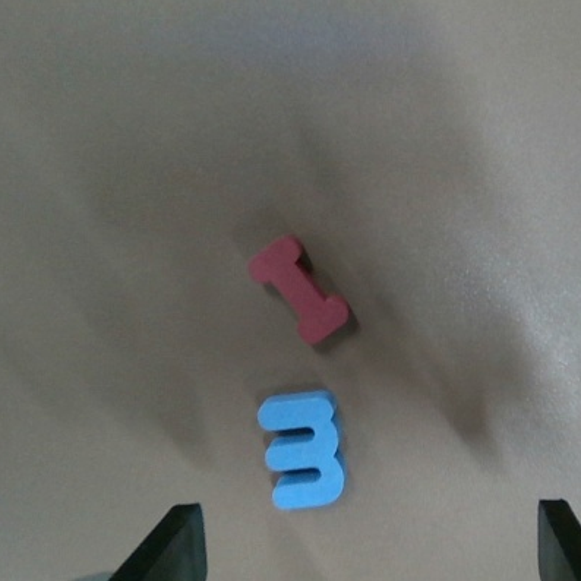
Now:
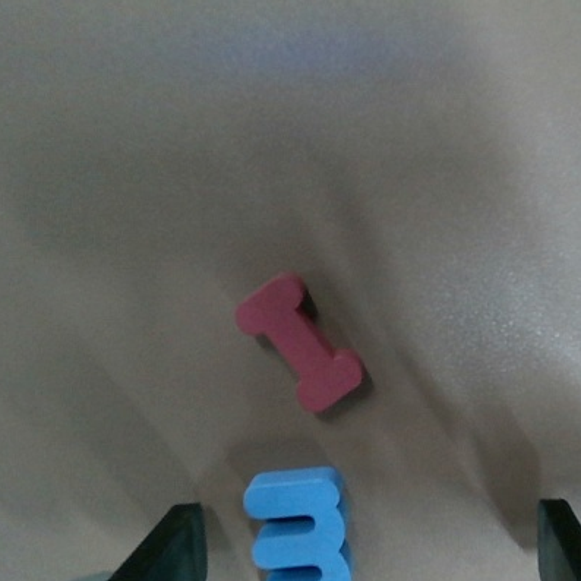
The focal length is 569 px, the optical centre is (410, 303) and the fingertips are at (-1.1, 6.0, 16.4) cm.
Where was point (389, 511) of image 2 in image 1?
[373, 423]
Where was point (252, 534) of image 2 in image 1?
[264, 444]
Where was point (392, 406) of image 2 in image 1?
[373, 339]
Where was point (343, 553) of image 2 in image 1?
[337, 457]
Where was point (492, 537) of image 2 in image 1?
[457, 447]
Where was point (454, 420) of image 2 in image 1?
[425, 352]
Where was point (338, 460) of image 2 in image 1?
[331, 382]
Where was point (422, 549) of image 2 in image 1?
[401, 455]
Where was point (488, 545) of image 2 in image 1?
[454, 454]
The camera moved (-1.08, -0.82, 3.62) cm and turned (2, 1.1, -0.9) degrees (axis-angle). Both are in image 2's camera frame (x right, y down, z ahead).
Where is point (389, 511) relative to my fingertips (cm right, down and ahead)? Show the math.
In image 1: (373, 423)
Lens distortion: small
With the camera's turn undone = (373, 423) rotated by (-2, -1.1, 0.9) degrees = (360, 443)
Parallax in y = 443 − 511 = -68 px
Pixels from centre = 443 − 303 = 140 px
Depth = (focal length × move down − pixels from centre × move ahead) / parallax = (569 × (-0.82) − 140 × 3.62) / (-68) = (-466.58 − 506.8) / (-68) = -973.38 / (-68) = 14.3 cm
Right of the camera = (x − centre x) × depth / focal length = (389 − 410) × 14.3 / 569 = -0.5 cm
Down from the camera = (y − centre y) × depth / focal length = (511 − 303) × 14.3 / 569 = 5.2 cm
From the fingertips = (right, down, depth) − fingertips = (-0.5, 5.2, 14.3) − (-1.1, 6.0, 16.4) = (0.6, -0.8, -2.1) cm
If I closed now, would that point be between the fingertips? yes
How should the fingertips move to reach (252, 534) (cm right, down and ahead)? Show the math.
In image 1: (264, 444)
Lens distortion: small
With the camera's turn undone = (264, 444) rotated by (-2, -1.1, 0.9) degrees = (248, 464)
Parallax in y = 464 − 534 = -70 px
Pixels from centre = 464 − 303 = 161 px
Depth = (focal length × move down − pixels from centre × move ahead) / parallax = (569 × (-0.82) − 161 × 3.62) / (-70) = (-466.58 − 582.82) / (-70) = -1049.4 / (-70) = 15.0 cm
Right of the camera = (x − centre x) × depth / focal length = (252 − 410) × 15.0 / 569 = -4.2 cm
Down from the camera = (y − centre y) × depth / focal length = (534 − 303) × 15.0 / 569 = 6.1 cm
From the fingertips = (right, down, depth) − fingertips = (-4.2, 6.1, 15.0) − (-1.1, 6.0, 16.4) = (-3.1, 0.1, -1.4) cm
If I closed now, would that point be between the fingertips? maybe
